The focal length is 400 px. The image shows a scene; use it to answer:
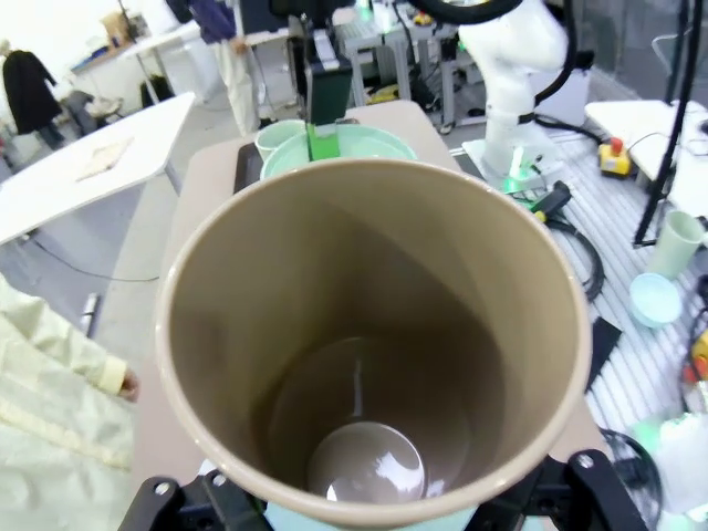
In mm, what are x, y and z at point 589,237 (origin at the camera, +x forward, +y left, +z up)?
(769, -514, 77)

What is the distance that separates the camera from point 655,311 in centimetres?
57.1

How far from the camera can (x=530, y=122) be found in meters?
0.833

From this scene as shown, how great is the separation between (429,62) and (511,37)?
2058 millimetres

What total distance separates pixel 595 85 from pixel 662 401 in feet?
10.670

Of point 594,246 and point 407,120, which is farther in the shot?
point 407,120

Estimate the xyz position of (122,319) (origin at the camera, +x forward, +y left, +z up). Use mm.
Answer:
(1887, 1229, -248)

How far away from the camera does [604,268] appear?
2.322ft

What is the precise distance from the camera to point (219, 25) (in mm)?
1805

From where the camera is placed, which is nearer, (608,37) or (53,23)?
(608,37)

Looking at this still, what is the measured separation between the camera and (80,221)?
2.610 m

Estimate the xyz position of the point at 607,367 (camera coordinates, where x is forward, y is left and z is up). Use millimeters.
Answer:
(572, -431, -162)

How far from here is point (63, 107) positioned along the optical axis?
3.752 m

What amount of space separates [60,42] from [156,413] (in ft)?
17.493

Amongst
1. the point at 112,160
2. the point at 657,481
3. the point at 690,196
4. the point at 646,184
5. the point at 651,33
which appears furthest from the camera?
the point at 651,33

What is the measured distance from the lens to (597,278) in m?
0.685

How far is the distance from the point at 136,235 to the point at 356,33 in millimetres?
1839

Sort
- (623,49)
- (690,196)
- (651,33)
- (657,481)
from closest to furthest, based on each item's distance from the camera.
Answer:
(657,481) → (690,196) → (651,33) → (623,49)

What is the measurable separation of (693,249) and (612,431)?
355 millimetres

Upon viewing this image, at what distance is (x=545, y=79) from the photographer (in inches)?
76.33

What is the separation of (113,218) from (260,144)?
2.488 m

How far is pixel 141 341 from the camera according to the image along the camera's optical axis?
1773mm

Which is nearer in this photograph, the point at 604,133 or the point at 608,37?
the point at 604,133
